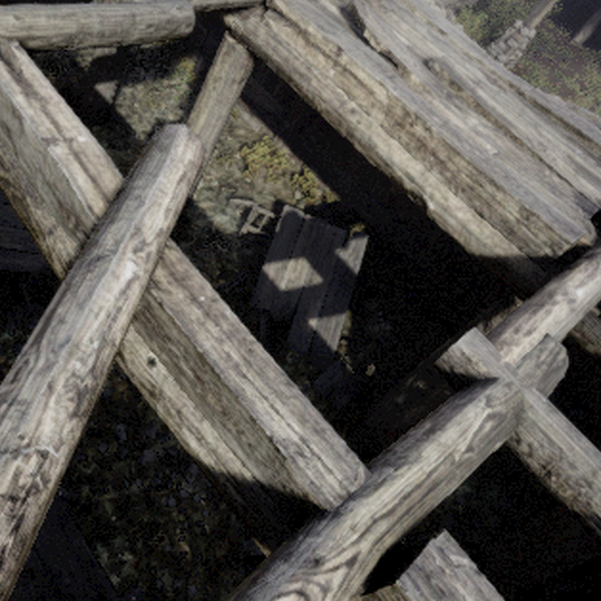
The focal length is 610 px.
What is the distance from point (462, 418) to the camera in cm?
427

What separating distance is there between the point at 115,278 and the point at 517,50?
60.4 ft

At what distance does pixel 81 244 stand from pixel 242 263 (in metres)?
6.23

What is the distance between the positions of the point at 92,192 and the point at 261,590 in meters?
2.57

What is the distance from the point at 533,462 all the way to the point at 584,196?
3737 millimetres

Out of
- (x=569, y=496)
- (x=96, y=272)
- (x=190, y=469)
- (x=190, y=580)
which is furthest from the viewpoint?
(x=190, y=469)

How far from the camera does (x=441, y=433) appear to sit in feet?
13.5

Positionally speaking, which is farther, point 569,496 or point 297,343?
point 297,343

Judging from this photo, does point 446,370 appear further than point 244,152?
No

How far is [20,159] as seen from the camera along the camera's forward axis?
4255 mm

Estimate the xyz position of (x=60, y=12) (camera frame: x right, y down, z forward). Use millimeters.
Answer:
(-2126, -2557, 4897)

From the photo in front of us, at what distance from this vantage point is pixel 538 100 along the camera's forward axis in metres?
8.27

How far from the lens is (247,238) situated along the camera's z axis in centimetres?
1057

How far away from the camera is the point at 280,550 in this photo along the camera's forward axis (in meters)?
3.27

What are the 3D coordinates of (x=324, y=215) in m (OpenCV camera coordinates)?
(0.35, -1.56, 11.13)

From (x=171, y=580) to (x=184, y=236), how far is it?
5.12m

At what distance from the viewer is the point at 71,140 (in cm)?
413

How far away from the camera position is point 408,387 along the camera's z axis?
27.0 ft

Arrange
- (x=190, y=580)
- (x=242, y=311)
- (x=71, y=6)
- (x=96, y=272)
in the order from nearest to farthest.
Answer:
(x=96, y=272)
(x=71, y=6)
(x=190, y=580)
(x=242, y=311)

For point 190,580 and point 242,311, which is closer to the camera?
point 190,580

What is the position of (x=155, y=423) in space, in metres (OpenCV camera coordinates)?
(-2.03, 1.67, 8.43)

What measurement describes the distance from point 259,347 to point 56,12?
3.53m

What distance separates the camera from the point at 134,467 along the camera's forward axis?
808 centimetres
